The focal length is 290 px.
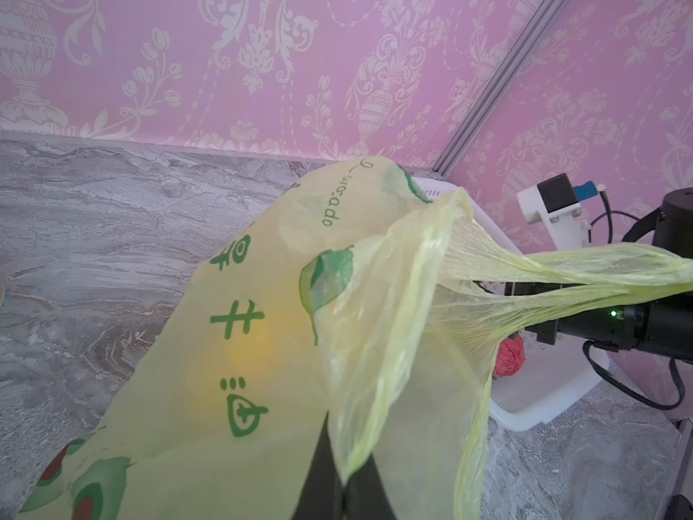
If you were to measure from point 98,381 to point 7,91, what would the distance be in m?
0.384

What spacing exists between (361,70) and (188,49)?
300 millimetres

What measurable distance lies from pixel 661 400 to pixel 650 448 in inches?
6.96

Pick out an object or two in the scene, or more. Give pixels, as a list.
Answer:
- red knobbly fruit [510,358]

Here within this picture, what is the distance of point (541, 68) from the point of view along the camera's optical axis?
67.8 cm

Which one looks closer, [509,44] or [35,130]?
[35,130]

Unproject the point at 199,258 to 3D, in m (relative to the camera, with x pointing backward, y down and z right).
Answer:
(-0.362, -0.002, -0.184)

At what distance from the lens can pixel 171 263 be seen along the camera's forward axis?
1.127 feet

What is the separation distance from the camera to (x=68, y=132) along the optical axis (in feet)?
1.378

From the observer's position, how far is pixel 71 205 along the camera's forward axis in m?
0.340

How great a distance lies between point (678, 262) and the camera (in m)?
0.152

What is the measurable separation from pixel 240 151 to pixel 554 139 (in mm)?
698

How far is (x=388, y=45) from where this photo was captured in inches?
21.53

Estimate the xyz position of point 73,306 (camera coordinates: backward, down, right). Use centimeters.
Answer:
(-27.7, 4.1, -26.0)

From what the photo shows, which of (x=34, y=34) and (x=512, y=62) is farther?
(x=512, y=62)

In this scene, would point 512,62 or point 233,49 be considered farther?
point 512,62

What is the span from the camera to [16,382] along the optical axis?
22.8 cm

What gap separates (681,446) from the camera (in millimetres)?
495
